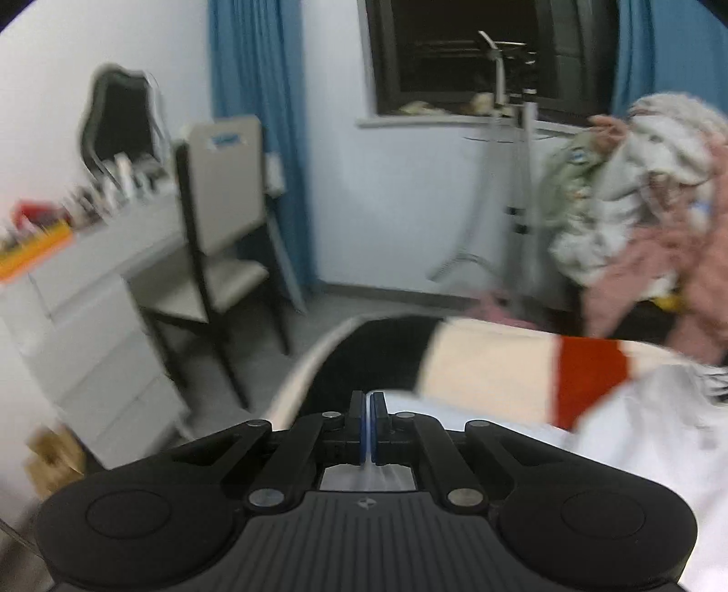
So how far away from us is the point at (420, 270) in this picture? approx. 1402 mm
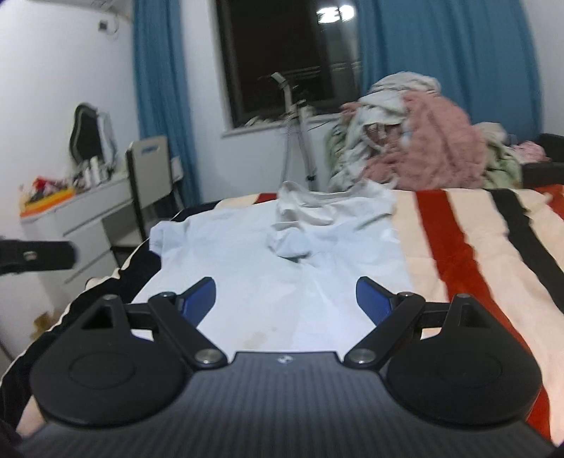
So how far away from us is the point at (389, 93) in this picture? approx. 1123 mm
